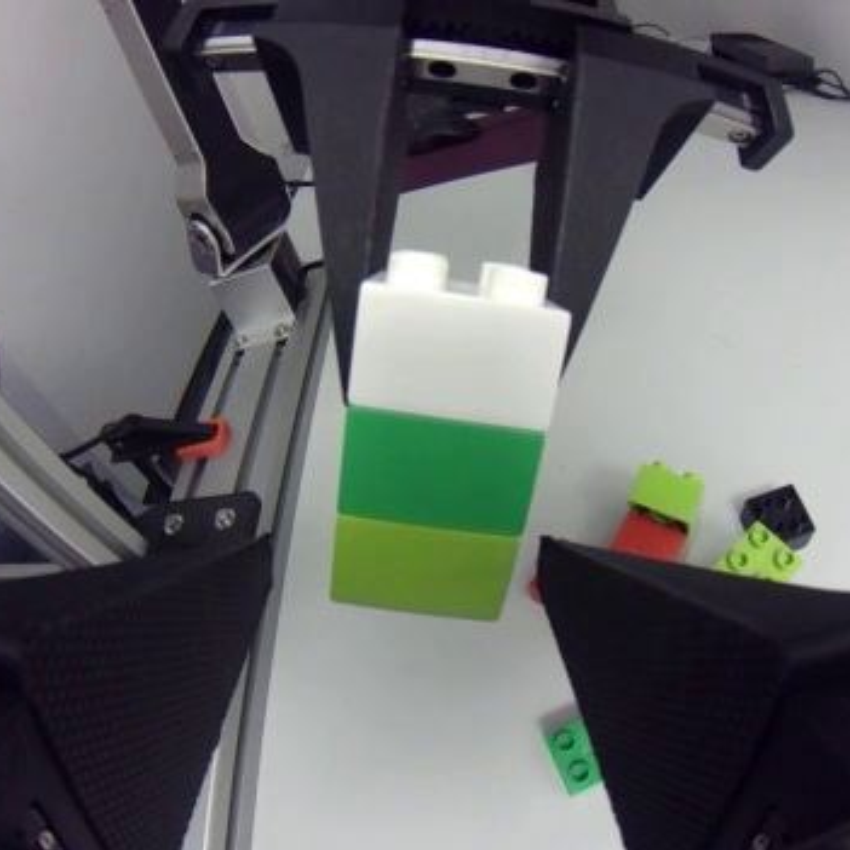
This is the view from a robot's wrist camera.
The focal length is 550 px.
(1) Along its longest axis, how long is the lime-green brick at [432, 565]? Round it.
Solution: 0.03 m
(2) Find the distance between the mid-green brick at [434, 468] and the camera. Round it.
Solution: 0.09 m
